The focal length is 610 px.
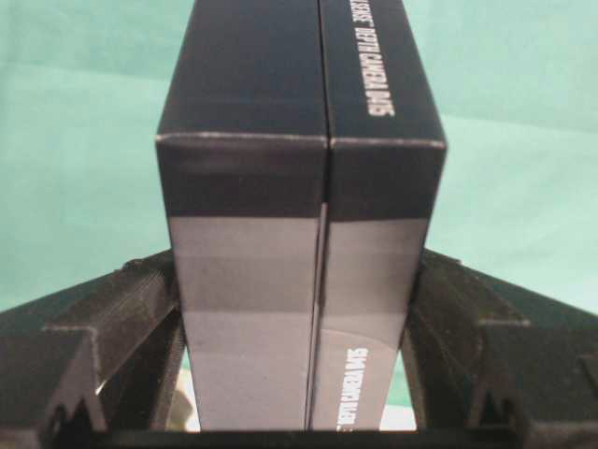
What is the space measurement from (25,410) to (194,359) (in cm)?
6.1

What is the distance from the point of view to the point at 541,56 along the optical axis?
39.8 cm

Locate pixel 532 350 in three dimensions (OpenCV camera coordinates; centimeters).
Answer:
(3.4, 1.7, 8.6)

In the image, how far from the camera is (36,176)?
446mm

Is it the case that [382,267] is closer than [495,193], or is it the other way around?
[382,267]

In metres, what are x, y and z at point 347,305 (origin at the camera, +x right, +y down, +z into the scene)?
(0.011, 0.015, 0.126)

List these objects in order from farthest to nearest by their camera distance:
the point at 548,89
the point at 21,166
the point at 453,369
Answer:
the point at 21,166 → the point at 548,89 → the point at 453,369

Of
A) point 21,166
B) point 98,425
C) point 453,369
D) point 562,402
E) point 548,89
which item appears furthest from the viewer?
point 21,166

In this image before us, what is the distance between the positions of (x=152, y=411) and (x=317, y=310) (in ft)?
0.128

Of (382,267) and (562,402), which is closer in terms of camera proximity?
(562,402)

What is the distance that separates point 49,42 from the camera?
41.2 cm

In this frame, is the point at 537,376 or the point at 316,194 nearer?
the point at 537,376

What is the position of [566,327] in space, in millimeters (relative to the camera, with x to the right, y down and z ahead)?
(42, 15, 94)

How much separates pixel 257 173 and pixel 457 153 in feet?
1.145

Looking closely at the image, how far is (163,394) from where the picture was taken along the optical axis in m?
0.129

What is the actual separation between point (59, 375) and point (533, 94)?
392 millimetres

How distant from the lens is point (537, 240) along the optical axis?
1.449ft

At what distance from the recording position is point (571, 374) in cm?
8.0

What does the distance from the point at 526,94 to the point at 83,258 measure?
343mm

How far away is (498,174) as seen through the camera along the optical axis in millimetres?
426

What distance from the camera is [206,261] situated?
114 mm

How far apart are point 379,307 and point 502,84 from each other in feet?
1.062

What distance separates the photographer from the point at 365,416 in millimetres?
148
